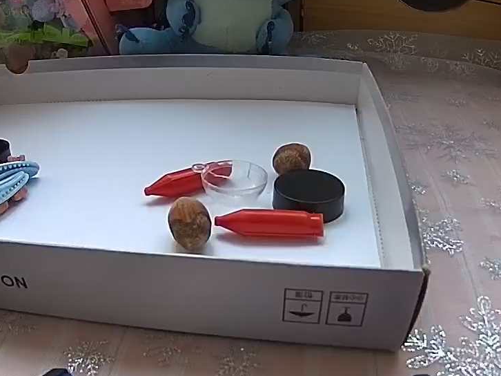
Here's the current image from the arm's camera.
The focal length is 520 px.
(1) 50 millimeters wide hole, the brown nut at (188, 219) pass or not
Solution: Yes.
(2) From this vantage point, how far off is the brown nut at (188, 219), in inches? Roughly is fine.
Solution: 8
